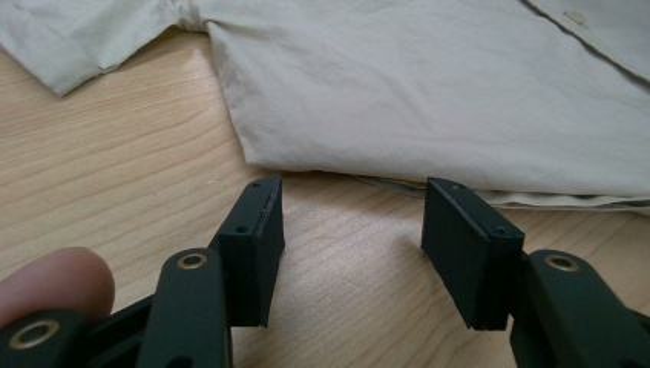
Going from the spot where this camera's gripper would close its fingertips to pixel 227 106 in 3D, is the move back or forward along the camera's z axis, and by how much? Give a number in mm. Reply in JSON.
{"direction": "forward", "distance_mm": 24}

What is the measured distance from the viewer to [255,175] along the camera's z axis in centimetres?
12.2

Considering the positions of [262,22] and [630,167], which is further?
[262,22]

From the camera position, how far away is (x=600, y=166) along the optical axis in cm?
12.9

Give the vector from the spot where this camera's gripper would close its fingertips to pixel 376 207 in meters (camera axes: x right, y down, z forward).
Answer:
(0.009, 0.001, 0.005)

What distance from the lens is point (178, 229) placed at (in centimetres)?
11.0

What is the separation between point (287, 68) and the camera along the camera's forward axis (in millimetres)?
145

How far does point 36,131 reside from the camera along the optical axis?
12.7cm

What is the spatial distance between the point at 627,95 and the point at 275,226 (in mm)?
182

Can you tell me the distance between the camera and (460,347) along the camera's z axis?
0.316ft

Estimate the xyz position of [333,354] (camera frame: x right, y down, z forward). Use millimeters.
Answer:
(2, 48, 93)

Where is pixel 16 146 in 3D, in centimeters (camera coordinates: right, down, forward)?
(-11.5, -1.4, 12.2)

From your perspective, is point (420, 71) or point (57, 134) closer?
point (57, 134)

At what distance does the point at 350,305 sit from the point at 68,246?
0.297 feet

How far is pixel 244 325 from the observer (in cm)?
7.2

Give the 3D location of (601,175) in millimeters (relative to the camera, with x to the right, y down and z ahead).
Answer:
(105, -3, 126)

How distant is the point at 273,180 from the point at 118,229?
0.189ft

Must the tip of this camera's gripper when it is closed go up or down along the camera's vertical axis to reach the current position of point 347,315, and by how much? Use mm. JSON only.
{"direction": "down", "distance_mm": 32}

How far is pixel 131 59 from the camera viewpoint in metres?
0.15

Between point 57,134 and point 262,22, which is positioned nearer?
point 57,134

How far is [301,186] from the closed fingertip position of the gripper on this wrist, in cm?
2.1

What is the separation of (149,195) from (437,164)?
3.89 inches

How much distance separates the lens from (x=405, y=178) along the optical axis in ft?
0.40

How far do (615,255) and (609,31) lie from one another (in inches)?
5.69

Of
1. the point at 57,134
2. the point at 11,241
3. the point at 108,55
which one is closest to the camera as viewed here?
the point at 11,241

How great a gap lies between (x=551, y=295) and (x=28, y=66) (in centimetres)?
20.0

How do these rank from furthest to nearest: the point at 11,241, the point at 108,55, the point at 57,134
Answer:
the point at 108,55 > the point at 57,134 > the point at 11,241
